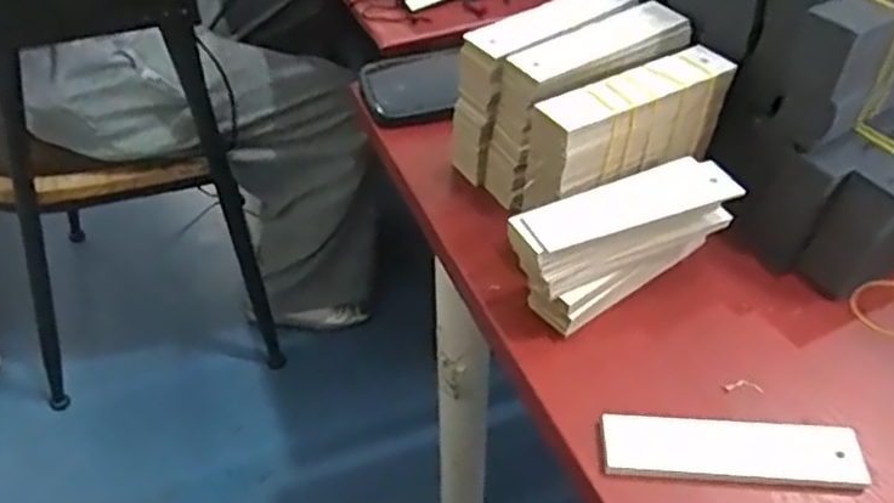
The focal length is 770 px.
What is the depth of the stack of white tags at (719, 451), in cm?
39.6
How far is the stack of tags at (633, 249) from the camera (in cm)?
46.3
